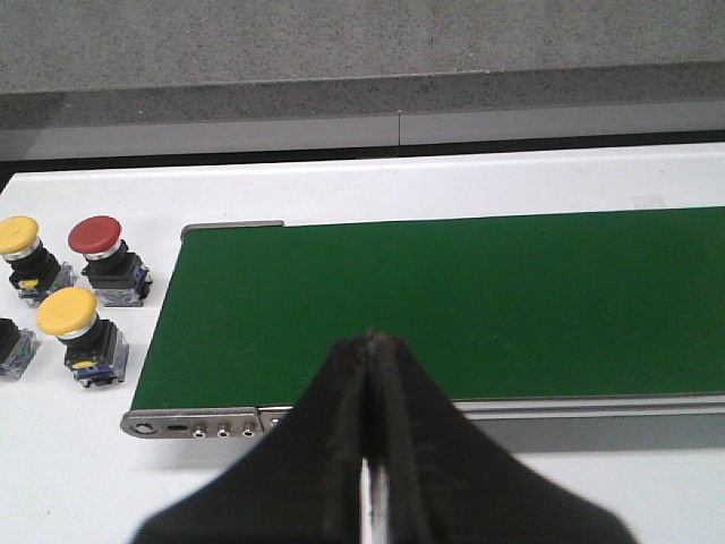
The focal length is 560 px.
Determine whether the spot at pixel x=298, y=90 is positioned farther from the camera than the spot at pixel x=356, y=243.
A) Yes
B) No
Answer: A)
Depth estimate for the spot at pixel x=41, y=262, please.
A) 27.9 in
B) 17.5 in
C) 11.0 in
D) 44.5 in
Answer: B)
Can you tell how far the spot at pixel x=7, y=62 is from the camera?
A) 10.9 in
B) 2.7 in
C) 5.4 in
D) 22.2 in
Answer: D)
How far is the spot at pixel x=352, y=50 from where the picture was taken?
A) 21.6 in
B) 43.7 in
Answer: A)
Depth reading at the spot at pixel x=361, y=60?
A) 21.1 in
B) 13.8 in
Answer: A)
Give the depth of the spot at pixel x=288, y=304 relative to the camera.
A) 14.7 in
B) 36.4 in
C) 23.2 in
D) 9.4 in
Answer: A)
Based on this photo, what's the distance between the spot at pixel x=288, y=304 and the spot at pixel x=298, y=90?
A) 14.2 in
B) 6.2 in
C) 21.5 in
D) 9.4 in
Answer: D)
